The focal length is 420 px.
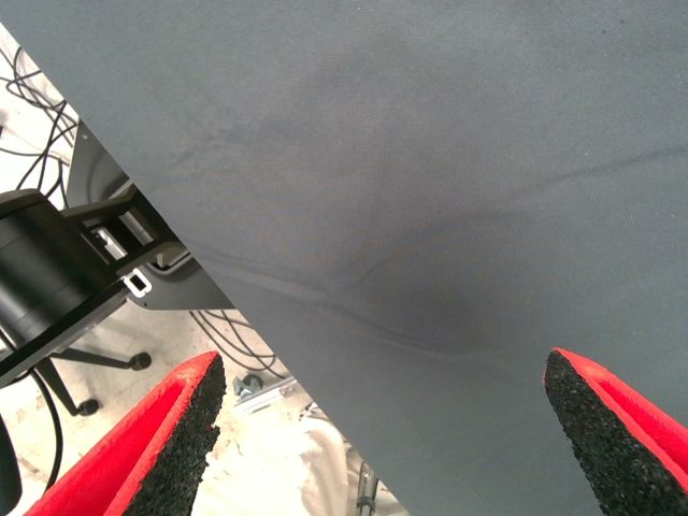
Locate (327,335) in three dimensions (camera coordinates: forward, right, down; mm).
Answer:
(271, -13, 46)

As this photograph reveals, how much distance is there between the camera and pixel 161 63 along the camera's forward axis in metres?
0.218

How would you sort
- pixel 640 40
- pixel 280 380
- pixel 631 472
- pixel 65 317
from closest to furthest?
pixel 631 472
pixel 640 40
pixel 65 317
pixel 280 380

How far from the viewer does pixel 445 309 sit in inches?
9.85

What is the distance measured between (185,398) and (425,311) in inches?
7.54

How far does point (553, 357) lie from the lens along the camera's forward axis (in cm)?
9.3

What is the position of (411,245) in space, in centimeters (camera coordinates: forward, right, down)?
(23.8, 3.7, -1.1)

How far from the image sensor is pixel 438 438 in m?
0.290

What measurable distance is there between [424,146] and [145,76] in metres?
0.154

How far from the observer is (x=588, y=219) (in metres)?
0.217

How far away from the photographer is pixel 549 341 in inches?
9.79

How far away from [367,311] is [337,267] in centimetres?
3.4

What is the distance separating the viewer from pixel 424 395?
27.7 centimetres

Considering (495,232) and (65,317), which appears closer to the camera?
(495,232)

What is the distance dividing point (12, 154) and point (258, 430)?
1239 millimetres

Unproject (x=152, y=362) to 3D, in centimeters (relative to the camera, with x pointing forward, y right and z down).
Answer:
(152.2, -72.1, 36.0)

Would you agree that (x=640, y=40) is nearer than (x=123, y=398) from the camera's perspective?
Yes

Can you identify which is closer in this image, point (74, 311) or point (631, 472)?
point (631, 472)

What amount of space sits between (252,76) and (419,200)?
0.359ft

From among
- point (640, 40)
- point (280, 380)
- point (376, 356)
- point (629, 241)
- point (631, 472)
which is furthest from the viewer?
point (280, 380)

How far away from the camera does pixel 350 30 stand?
0.652 ft

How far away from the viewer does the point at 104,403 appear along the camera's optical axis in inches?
64.97

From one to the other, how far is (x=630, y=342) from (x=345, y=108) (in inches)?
8.34
